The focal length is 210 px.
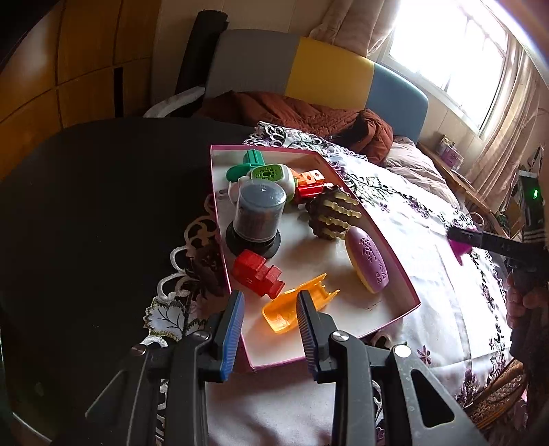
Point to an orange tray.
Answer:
(291, 308)

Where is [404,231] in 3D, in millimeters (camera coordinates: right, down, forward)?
(235, -15, 316)

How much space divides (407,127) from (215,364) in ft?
4.023

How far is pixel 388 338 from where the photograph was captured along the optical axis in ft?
0.585

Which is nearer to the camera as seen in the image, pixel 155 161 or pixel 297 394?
pixel 297 394

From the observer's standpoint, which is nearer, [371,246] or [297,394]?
[297,394]

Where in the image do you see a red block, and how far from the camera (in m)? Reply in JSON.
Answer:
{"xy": [257, 272], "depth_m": 0.169}

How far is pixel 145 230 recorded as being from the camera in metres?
0.207

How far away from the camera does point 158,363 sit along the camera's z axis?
2.41 inches

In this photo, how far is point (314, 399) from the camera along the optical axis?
13.2 cm

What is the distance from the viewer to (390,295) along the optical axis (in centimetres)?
21.3

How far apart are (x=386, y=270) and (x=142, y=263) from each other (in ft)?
0.886

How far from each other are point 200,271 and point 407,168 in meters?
0.768

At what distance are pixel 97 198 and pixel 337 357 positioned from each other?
327mm

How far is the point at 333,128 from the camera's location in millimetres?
638

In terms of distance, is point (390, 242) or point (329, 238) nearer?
point (329, 238)

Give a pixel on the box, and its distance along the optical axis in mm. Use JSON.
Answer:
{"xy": [308, 258], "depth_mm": 225}

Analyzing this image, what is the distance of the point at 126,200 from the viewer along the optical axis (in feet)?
0.752

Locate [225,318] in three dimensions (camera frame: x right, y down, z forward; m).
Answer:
(-0.020, 0.035, 0.088)

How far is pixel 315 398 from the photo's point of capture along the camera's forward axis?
13.3 centimetres
